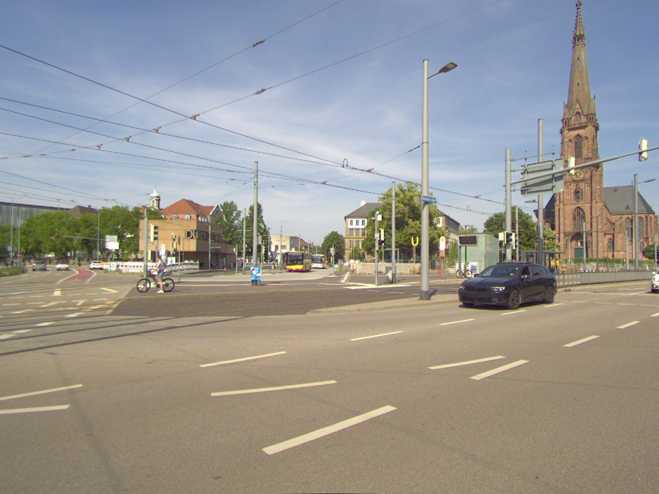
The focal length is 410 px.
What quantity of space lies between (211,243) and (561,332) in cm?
6356

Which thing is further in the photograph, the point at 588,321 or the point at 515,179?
the point at 515,179

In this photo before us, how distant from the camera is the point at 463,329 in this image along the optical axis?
847 cm

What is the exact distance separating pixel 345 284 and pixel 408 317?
1451 cm

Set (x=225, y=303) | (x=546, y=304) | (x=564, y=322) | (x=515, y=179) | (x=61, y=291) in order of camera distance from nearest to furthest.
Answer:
(x=564, y=322) < (x=546, y=304) < (x=225, y=303) < (x=61, y=291) < (x=515, y=179)

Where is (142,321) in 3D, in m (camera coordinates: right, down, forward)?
(-4.57, 1.75, 9.96)

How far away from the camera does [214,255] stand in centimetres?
7598

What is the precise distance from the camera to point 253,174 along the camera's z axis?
1039 inches

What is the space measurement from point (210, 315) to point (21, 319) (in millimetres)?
4599

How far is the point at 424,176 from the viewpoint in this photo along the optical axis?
1564 cm

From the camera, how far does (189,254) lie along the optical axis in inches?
2650

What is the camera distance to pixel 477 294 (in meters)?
13.6

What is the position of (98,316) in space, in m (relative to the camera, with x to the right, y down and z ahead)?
(-6.14, 1.79, 10.84)

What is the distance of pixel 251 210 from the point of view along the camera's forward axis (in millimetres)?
26210

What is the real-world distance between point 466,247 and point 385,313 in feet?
103

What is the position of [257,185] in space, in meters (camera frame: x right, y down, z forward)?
(-4.62, -3.83, 26.19)

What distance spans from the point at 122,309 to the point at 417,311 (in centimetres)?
884

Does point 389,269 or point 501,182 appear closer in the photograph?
point 501,182

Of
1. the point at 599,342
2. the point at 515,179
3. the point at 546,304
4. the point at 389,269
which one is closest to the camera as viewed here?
the point at 599,342

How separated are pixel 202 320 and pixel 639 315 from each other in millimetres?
11272

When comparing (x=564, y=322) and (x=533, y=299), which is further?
(x=533, y=299)

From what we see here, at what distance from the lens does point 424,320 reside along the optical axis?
386 inches

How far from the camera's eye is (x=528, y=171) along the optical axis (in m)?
19.8
